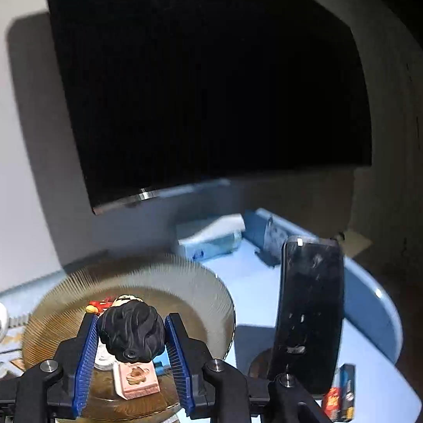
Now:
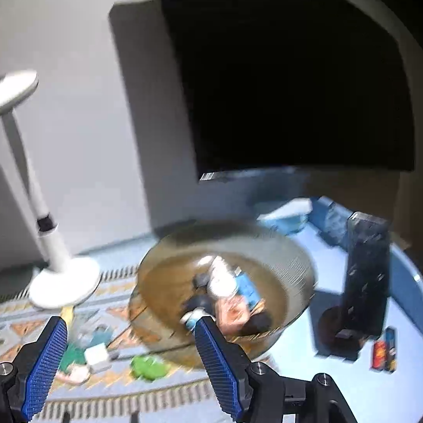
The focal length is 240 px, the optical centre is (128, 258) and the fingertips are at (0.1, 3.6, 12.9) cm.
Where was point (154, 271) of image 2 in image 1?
[54, 318]
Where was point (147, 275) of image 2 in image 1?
[46, 323]
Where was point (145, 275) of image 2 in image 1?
[44, 323]
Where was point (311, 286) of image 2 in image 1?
[231, 327]
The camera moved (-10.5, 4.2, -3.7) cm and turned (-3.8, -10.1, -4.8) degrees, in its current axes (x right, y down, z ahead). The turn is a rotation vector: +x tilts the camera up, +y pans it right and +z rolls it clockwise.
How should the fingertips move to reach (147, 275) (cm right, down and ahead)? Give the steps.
Same point in image 1: (46, 323)
Lens distortion: too large to triangulate
Depth by eye ≈ 37.3 cm
Right of the camera = (x - centre x) × depth / focal length = (147 - 128) × 37.3 / 240 = 3.0 cm
Down from the camera = (y - centre y) × depth / focal length = (275 - 258) × 37.3 / 240 = 2.6 cm
From the fingertips = (right, down, depth) - fingertips = (3.0, 2.6, 37.3) - (0.1, 3.6, 12.9) = (2.9, -1.0, 24.4) cm
Between the fingers? no
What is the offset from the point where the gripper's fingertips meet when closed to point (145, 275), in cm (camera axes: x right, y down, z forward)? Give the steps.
Same point in image 1: (44, 323)
Lens distortion: too large to triangulate
Depth by eye ≈ 37.1 cm
Right of the camera = (x - centre x) × depth / focal length = (145 - 128) × 37.1 / 240 = 2.6 cm
Down from the camera = (y - centre y) × depth / focal length = (275 - 258) × 37.1 / 240 = 2.6 cm
From the fingertips = (right, down, depth) - fingertips = (2.6, 2.6, 37.1) - (0.1, 3.6, 12.9) = (2.5, -1.0, 24.2) cm
Between the fingers? no
